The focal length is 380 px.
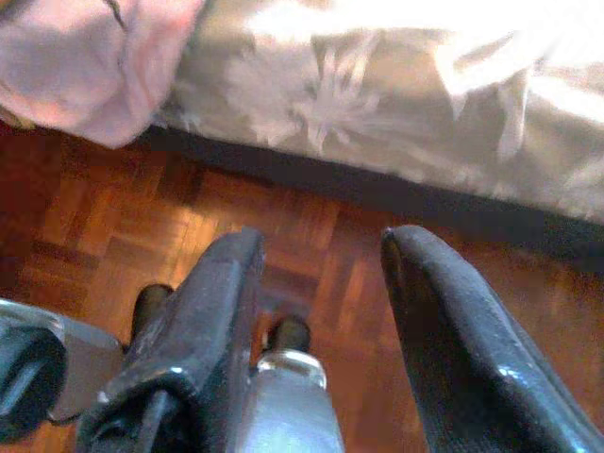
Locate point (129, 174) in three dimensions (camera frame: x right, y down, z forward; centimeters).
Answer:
(-32.1, -9.3, 71.5)

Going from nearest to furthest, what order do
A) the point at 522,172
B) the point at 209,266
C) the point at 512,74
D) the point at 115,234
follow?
the point at 209,266 < the point at 512,74 < the point at 522,172 < the point at 115,234

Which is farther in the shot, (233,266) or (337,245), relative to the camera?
(337,245)

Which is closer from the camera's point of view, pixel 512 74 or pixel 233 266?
pixel 233 266

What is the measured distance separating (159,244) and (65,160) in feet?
0.801

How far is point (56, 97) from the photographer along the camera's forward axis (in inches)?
14.77

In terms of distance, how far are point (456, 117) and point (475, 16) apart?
3.10 inches

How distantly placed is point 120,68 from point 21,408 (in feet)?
0.957

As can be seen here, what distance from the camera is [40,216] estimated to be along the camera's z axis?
0.700 meters

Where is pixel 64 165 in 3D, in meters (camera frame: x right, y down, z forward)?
(-0.444, -0.109, 0.713)

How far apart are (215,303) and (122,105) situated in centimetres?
40.9

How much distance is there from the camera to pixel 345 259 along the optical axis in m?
0.707

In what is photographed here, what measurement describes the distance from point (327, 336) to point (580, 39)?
55.9cm

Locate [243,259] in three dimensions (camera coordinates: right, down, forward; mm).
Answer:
(-11, 7, 76)

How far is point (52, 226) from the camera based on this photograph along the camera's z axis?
2.294ft

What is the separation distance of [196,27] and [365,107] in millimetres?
155

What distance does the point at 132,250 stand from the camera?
27.49 inches

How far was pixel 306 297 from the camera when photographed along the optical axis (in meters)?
0.697

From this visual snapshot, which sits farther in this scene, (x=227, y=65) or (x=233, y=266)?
(x=227, y=65)

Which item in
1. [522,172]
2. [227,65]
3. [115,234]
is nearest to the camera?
[227,65]

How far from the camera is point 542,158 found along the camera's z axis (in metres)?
0.353

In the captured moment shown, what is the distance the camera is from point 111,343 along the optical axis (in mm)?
408

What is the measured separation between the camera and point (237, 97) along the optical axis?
1.223 ft
